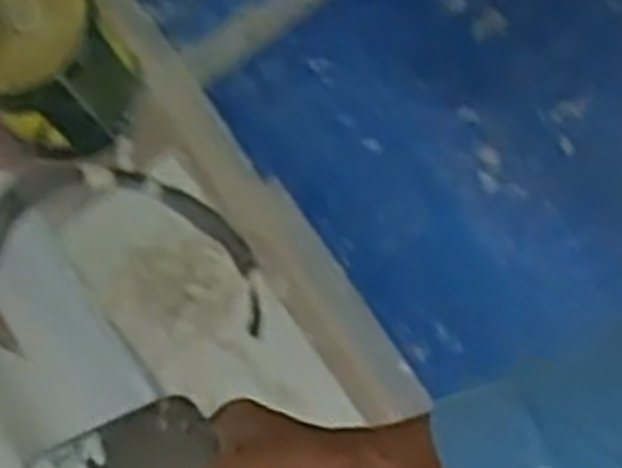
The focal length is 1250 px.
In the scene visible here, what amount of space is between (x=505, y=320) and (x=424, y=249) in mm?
120

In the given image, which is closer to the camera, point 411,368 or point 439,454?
point 439,454

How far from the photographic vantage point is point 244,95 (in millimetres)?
1469

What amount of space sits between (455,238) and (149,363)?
0.363m

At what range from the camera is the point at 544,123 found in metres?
1.441

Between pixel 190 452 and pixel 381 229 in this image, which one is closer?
pixel 190 452

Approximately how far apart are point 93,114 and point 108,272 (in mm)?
180

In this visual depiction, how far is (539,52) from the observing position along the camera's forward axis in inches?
58.17

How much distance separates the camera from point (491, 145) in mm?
1436

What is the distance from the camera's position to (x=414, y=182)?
4.662 feet

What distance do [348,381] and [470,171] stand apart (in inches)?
10.87

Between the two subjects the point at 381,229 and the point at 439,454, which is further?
the point at 381,229

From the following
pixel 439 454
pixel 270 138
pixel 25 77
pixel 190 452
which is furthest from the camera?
pixel 270 138

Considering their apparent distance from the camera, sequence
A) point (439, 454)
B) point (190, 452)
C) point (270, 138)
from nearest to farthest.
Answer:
point (439, 454) → point (190, 452) → point (270, 138)

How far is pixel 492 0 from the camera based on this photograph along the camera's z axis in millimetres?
1499

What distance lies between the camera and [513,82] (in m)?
1.469

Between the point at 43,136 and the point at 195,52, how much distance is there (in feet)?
0.648

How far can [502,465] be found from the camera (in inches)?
19.14

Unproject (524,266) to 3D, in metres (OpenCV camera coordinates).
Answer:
(0.234, 0.035, 1.365)

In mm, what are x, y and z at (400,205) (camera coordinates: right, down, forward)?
(100, -32, 1410)

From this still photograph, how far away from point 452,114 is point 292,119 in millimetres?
184

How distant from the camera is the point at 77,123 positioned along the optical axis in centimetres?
143.6

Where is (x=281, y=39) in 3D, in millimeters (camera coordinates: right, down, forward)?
(-33, -224, 1493)
